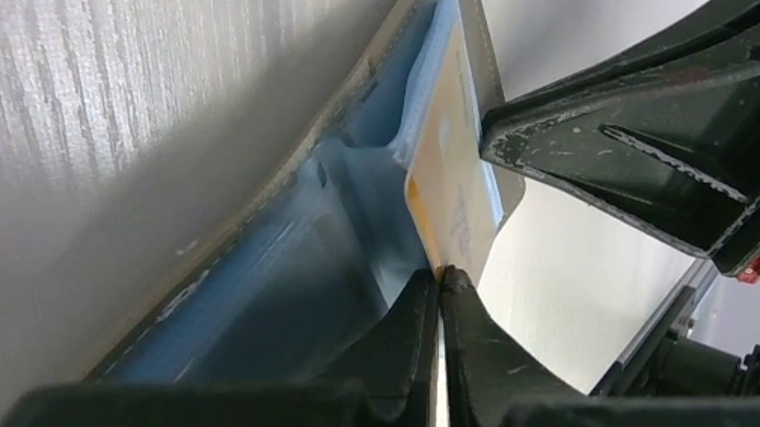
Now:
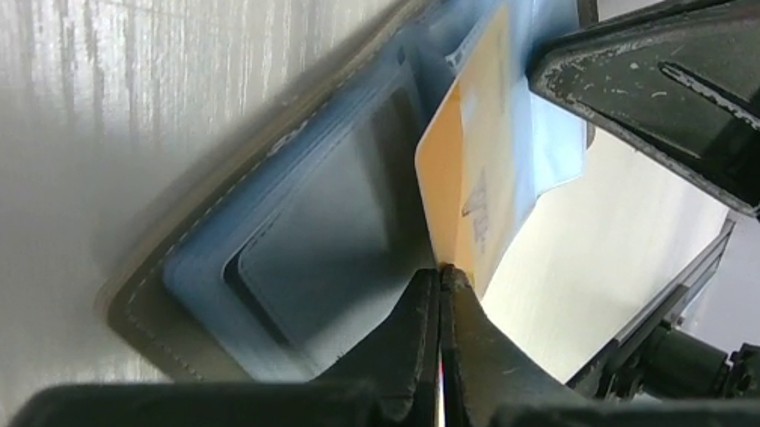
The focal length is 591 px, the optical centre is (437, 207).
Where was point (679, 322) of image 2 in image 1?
[690, 324]
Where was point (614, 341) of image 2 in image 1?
[617, 364]
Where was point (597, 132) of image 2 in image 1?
[539, 185]
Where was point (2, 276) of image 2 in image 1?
out of view
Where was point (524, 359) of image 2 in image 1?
on the gripper
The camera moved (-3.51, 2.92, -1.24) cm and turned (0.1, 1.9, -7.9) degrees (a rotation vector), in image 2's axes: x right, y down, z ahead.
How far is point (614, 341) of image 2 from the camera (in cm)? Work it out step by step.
Match in image 1: (617, 364)
Lens distortion: small
Corrected for the turn = (617, 364) rotated by (-0.1, -1.9, 7.9) degrees = (573, 385)
Disparity in y = 385 - 341 = 44 px
Pixels from centre = 385 - 207 = 178 px
Depth = (focal length · move down - pixels from centre · move ahead) / disparity = (591 · 2.92 - 178 · (-1.24)) / 44 = (1725.72 - (-220.72)) / 44 = 1946.44 / 44 = 44.2 cm
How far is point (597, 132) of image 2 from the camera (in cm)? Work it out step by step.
Match in image 1: (539, 185)
Lens distortion: small
Corrected for the turn = (539, 185) rotated by (-0.1, -1.9, 7.9) degrees = (521, 199)
Disparity in x = 521 - 597 = -76 px
Pixels from centre = 521 - 437 = 84 px
Depth = (focal length · move right - pixels from centre · move ahead) / disparity = (591 · (-3.51) - 84 · (-1.24)) / (-76) = (-2074.41 - (-104.16)) / (-76) = -1970.25 / (-76) = 25.9 cm
